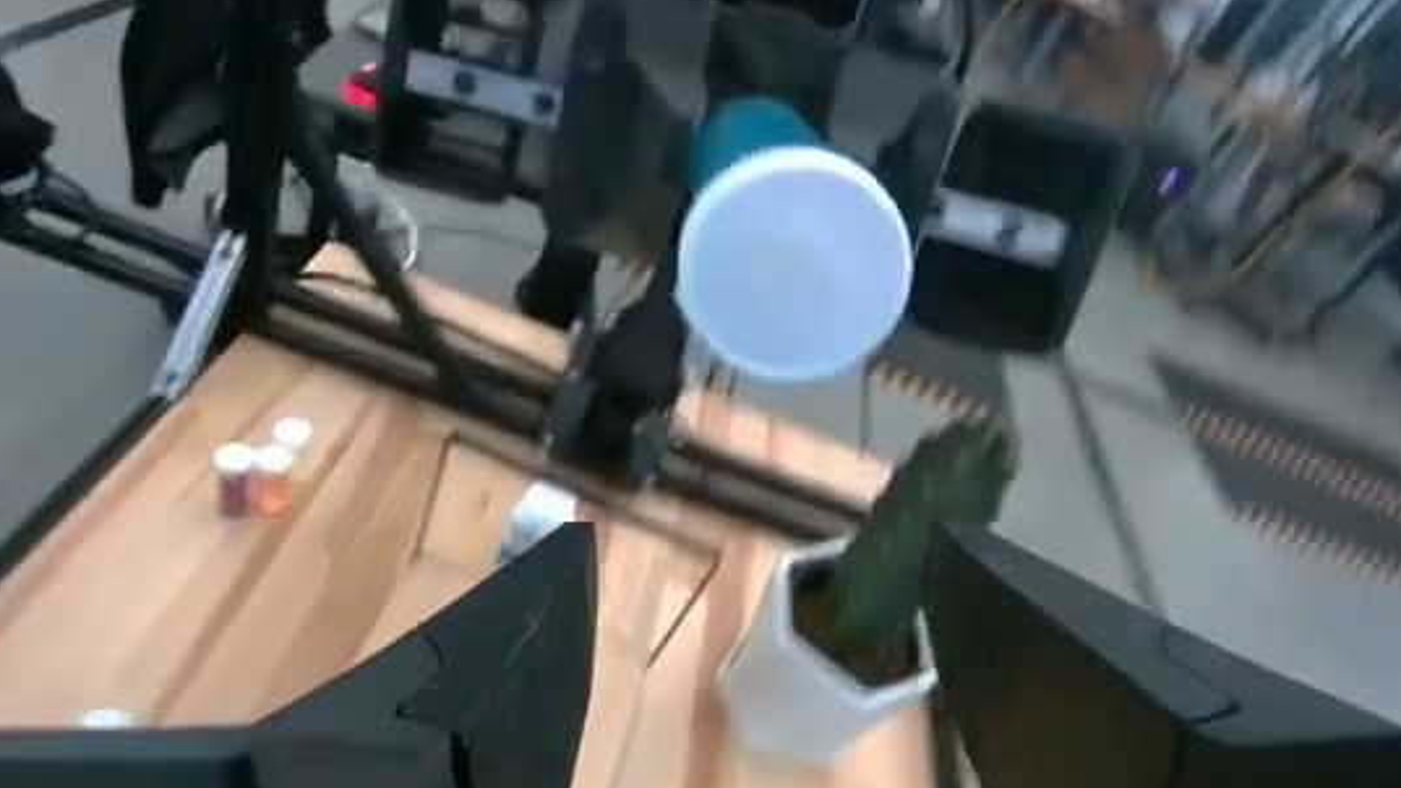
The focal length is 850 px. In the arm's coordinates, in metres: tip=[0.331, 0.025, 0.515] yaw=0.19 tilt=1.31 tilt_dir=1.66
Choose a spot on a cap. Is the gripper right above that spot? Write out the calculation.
Cap: pixel (797, 262)
Where the gripper would land: below the picture
Offset right in the picture ~ -0.010 m
Offset up in the picture ~ 0.013 m
Picture right, in the arm's axes = (cos(yaw), sin(yaw)) = (cos(0.19), sin(0.19)) = (0.982, 0.189)
Picture up, in the arm's axes = (-sin(yaw), cos(yaw)) = (-0.189, 0.982)
Move = offset right * picture right + offset up * picture up = -0.010 * (0.982, 0.189) + 0.013 * (-0.189, 0.982) = (-0.012, 0.011) m
Goal = tip + move = (0.331, 0.025) + (-0.012, 0.011) = (0.319, 0.036) m
Distance to move = sqrt((-0.012)**2 + 0.011**2) = 0.016 m
Lined up (within 0.02 m)? 0.016 < 0.02, so yes
